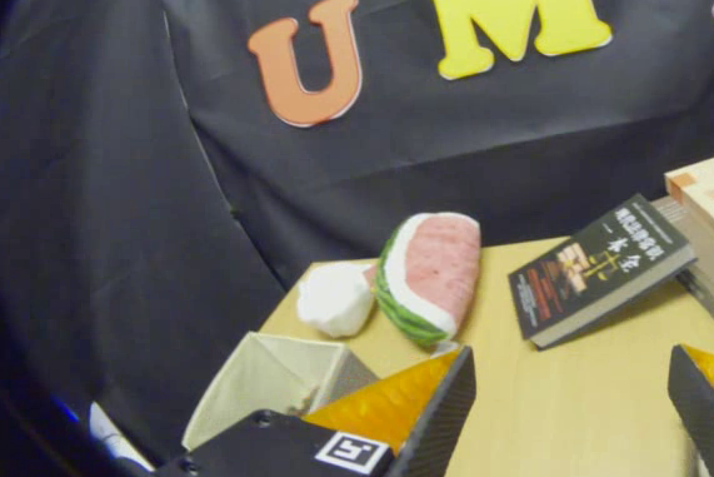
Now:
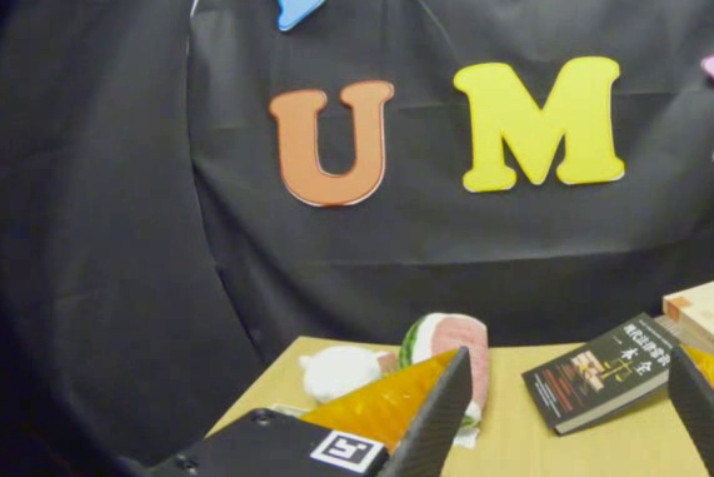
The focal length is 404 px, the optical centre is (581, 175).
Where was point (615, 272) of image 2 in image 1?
[616, 147]
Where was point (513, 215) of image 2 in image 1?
[496, 98]
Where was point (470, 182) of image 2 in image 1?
[447, 69]
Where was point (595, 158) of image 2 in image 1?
[576, 24]
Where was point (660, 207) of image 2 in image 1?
[659, 70]
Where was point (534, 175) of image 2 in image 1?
[512, 52]
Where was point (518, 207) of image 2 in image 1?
[500, 88]
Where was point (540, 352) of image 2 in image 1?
[530, 248]
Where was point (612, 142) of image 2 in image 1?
[591, 5]
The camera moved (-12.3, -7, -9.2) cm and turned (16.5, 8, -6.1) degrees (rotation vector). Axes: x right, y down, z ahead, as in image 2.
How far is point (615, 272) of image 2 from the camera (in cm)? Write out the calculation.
Same point in image 1: (616, 147)
Lens distortion: too large to triangulate
Depth ≈ 88.7 cm
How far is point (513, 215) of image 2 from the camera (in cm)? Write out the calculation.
Same point in image 1: (496, 98)
Lens distortion: too large to triangulate
Depth ≈ 85.9 cm
